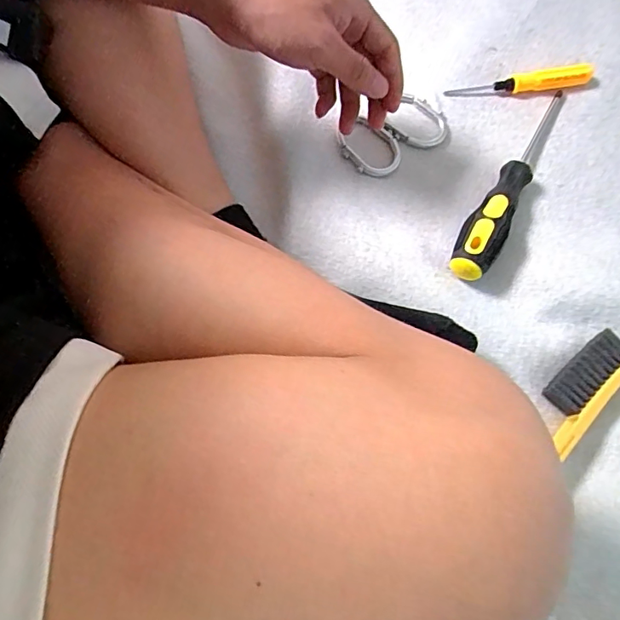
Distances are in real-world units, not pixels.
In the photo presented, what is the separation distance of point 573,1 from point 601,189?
0.217m

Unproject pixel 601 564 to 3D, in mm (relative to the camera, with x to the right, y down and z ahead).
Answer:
(180, 157, 303)

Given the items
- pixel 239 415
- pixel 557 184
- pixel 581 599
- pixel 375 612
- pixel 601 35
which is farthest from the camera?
pixel 601 35

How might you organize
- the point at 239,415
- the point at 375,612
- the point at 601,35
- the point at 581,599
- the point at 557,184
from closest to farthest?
the point at 375,612
the point at 239,415
the point at 581,599
the point at 557,184
the point at 601,35

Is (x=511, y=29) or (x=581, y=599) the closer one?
(x=581, y=599)

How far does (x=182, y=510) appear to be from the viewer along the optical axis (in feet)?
0.504

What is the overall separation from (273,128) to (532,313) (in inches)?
10.04

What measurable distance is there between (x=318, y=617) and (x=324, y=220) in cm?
28.6

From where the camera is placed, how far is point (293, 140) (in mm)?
410

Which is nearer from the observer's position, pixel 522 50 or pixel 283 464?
pixel 283 464

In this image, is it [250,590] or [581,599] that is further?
[581,599]

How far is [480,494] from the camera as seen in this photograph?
0.143 meters

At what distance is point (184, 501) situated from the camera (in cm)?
15.4

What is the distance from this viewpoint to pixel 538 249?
0.384m

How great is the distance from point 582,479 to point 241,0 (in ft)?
1.228

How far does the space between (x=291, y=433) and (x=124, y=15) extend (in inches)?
11.81

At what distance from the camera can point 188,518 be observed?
0.152 meters

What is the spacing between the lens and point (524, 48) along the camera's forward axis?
0.458 m

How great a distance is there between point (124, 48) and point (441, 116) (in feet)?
0.827

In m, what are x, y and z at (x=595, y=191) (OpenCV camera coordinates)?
(0.233, -0.097, 0.401)

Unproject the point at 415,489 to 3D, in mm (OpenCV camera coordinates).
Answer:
(30, 52, 141)

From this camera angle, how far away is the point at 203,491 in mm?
153

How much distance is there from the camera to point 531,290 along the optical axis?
1.221 ft
